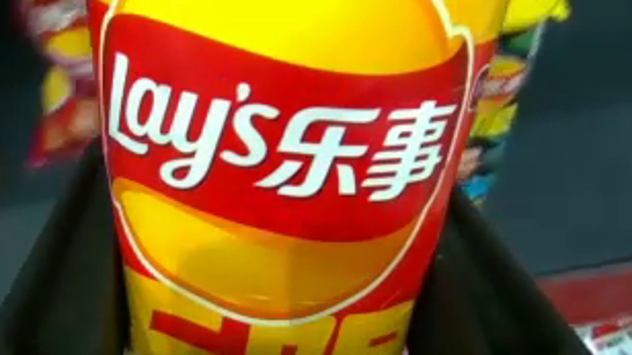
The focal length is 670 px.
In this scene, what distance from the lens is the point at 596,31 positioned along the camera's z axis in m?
0.631

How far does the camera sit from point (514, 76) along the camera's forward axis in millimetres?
386

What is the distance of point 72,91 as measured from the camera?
508 mm

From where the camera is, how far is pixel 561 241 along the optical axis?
48.9 centimetres

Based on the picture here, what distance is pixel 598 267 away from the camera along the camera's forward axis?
0.478 meters

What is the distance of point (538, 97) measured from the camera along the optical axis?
1.891ft

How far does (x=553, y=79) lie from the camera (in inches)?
23.30

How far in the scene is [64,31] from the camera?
1.571 feet
